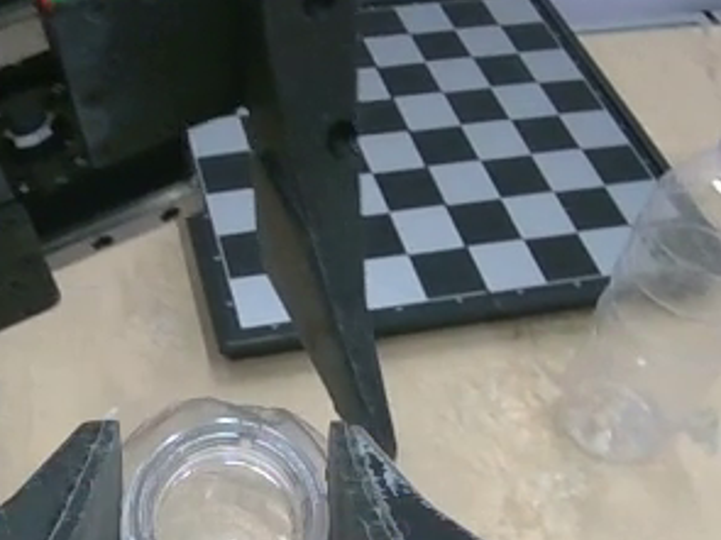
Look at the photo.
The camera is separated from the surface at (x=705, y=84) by 30 inches.
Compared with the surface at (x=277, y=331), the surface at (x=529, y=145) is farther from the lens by 5 inches.
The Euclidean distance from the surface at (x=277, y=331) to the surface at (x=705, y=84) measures 17 inches.
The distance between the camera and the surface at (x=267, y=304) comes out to 21 inches.
